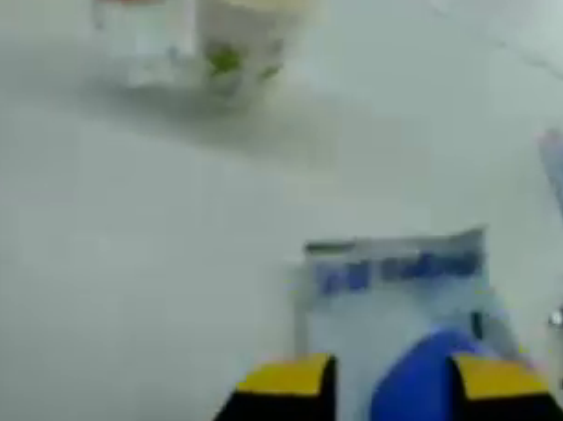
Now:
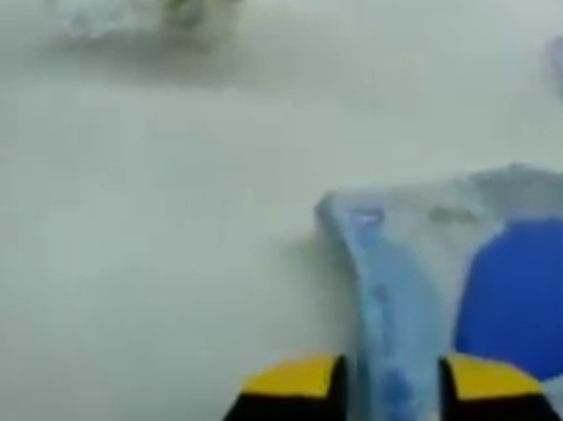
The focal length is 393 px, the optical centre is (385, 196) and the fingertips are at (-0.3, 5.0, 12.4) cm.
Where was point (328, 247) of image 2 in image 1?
[311, 293]
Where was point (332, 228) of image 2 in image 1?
[316, 276]
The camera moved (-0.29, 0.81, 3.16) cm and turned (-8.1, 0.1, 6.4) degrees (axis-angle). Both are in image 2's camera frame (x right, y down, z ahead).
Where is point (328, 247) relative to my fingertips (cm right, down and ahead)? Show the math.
Same point in image 1: (311, 293)
Lens distortion: small
Without the rotation = (311, 293) rotated by (8.1, -0.1, -6.4) degrees = (320, 243)
Shift in x = 320 - 328 = -8 px, too small to triangulate
Depth ~ 15.0 cm
Right of the camera = (x - centre x) * depth / focal length = (328 - 385) * 15.0 / 393 = -2.2 cm
Down from the camera = (y - centre y) * depth / focal length = (247 - 196) * 15.0 / 393 = 1.9 cm
From the fingertips = (right, down, depth) - fingertips = (-2.2, 1.9, 15.0) - (-0.3, 5.0, 12.4) = (-1.9, -3.1, 2.6) cm
If I closed now, would that point be between the fingertips? no
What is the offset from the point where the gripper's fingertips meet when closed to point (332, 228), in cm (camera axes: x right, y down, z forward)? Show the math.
Same point in image 1: (316, 276)
Lens distortion: too large to triangulate
Depth ~ 14.5 cm
Right of the camera = (x - centre x) * depth / focal length = (332 - 385) * 14.5 / 393 = -2.0 cm
Down from the camera = (y - centre y) * depth / focal length = (228 - 196) * 14.5 / 393 = 1.2 cm
From the fingertips = (right, down, depth) - fingertips = (-2.0, 1.2, 14.5) - (-0.3, 5.0, 12.4) = (-1.7, -3.8, 2.1) cm
If I closed now, would that point be between the fingertips? no
